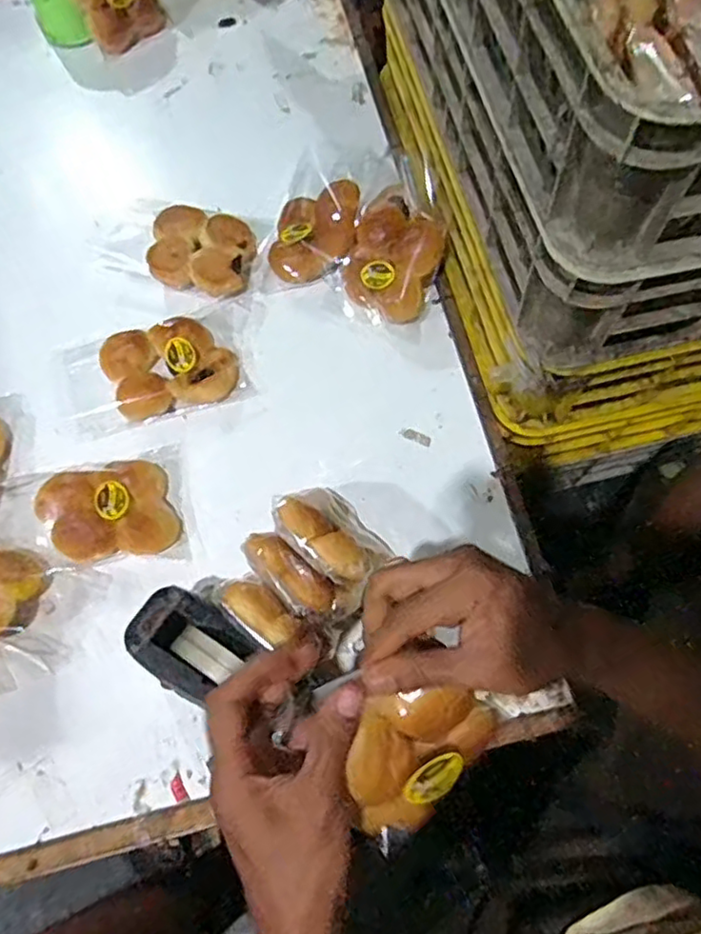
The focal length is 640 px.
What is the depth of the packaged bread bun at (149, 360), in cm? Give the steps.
Endpoints: (67, 390), (248, 341)
Actual size ≈ 20.7 cm
Size in the image = √((248 - 67)² + (390 - 341)²) = 188 px
Depth = focal length × actual size / size in the image = 640 × 20.7 / 188 = 70.5 cm
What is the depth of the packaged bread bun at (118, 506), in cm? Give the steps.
Endpoints: (34, 512), (179, 512)
Actual size ≈ 14.8 cm
Size in the image = 179 - 34 = 145 px
Depth = focal length × actual size / size in the image = 640 × 14.8 / 145 = 65.3 cm
